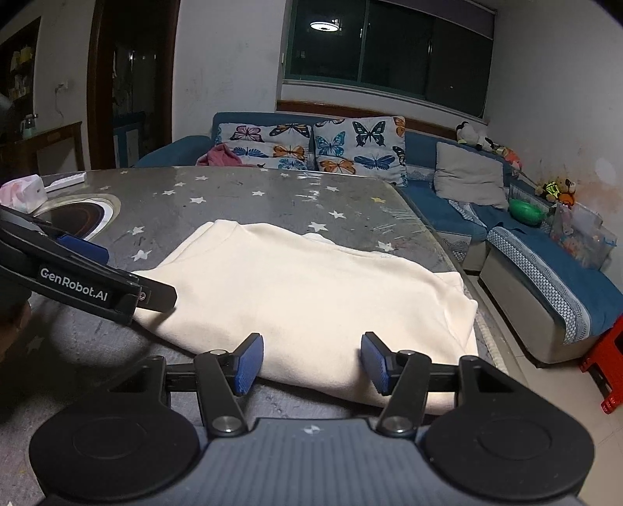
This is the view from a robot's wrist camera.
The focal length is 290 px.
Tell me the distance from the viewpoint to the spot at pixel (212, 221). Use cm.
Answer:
35.4
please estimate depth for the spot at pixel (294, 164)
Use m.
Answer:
1.619
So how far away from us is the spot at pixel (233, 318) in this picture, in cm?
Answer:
17.3
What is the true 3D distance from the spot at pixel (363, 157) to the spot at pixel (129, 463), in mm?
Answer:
1860
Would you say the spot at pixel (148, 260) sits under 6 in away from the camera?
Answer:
no
